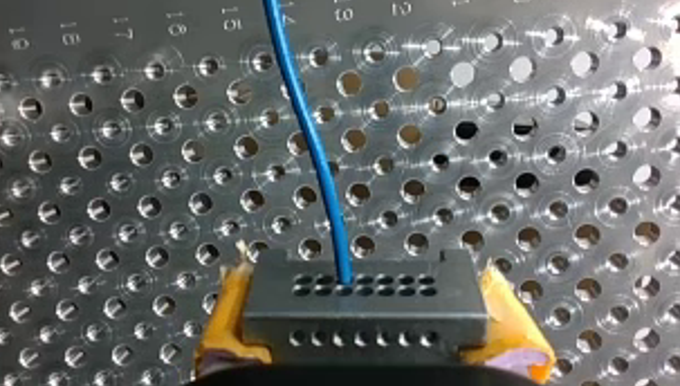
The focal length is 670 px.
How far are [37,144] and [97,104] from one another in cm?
3.0

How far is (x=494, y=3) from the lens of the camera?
0.743 feet

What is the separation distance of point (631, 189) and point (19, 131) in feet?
0.738

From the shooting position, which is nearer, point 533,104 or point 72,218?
point 533,104

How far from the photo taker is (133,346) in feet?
0.892

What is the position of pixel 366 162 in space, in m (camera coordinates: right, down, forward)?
(0.010, -0.011, 0.244)

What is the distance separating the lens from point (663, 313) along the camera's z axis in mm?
241

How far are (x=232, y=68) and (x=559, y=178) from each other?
12.2cm

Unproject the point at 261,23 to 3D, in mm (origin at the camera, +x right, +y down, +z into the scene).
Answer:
(-28, -59, 238)

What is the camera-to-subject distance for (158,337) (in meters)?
0.269

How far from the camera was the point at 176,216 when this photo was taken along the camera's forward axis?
258mm

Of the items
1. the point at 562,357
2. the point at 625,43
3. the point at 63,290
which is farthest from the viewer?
the point at 63,290

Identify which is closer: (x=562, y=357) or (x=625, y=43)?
(x=625, y=43)

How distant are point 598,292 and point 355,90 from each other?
0.374ft

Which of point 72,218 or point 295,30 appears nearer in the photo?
point 295,30

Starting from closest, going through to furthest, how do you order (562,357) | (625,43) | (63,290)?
(625,43) < (562,357) < (63,290)

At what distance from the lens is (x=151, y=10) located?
24.2 cm

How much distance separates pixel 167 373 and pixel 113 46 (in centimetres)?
12.9

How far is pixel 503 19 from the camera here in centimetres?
22.7

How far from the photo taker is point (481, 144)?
0.777ft

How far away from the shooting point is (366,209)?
0.247 metres

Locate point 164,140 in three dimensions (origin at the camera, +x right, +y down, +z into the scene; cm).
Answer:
(-6.5, -2.0, 25.2)

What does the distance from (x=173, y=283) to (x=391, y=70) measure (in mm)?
117
